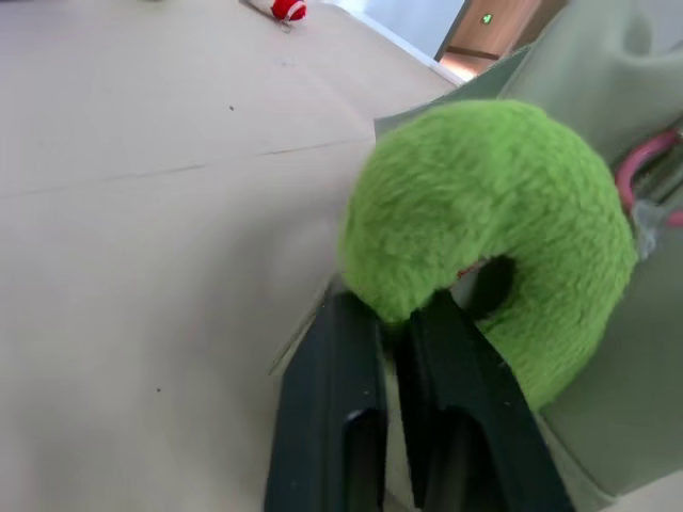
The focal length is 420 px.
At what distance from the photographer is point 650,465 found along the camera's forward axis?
9.6 centimetres

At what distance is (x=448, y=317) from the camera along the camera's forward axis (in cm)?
7.2

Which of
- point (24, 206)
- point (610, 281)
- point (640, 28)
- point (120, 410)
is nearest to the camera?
point (610, 281)

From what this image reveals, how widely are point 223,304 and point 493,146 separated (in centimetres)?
14.6

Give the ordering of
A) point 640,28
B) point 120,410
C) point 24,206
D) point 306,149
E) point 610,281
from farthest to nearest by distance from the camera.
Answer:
1. point 306,149
2. point 24,206
3. point 120,410
4. point 640,28
5. point 610,281

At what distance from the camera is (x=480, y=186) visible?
0.07 metres

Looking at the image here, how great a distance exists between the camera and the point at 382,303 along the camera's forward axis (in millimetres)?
74

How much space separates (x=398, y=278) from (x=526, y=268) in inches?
1.05

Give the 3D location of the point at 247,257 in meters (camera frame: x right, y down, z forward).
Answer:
(-0.050, 0.002, 0.213)

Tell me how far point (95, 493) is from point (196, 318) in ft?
0.23

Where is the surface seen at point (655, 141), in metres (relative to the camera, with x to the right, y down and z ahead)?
(0.070, -0.025, 0.095)

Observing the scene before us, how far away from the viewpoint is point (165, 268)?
0.622ft

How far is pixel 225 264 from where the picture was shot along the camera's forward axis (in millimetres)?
204

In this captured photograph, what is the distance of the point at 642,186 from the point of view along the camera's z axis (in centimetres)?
10.0

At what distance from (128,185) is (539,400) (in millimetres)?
214

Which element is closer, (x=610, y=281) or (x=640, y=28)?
(x=610, y=281)

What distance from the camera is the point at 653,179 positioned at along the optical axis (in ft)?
0.33

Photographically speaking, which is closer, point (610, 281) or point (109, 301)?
point (610, 281)

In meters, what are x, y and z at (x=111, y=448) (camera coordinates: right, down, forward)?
(-0.075, 0.062, 0.131)

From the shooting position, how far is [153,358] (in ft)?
0.51

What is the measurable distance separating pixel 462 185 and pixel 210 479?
127mm

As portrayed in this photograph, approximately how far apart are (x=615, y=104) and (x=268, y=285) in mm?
155

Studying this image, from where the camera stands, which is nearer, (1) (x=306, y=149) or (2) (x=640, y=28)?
(2) (x=640, y=28)
